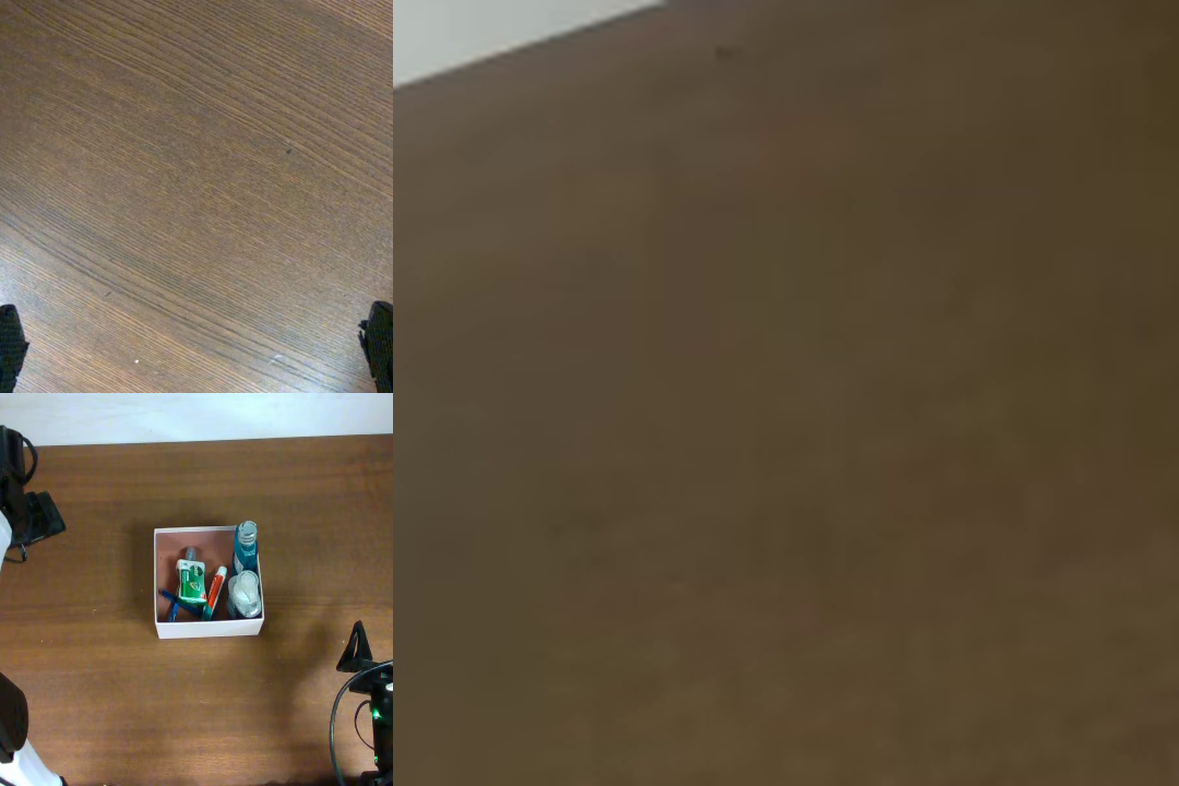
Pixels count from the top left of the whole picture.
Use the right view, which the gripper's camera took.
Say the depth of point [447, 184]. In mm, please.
~537 millimeters.
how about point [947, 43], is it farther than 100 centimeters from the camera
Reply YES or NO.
NO.
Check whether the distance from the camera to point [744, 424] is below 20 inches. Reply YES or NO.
YES.
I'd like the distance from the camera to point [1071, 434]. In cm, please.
~38.6 centimeters.
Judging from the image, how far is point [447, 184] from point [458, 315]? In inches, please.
~3.1 inches.
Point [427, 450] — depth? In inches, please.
~16.7 inches.
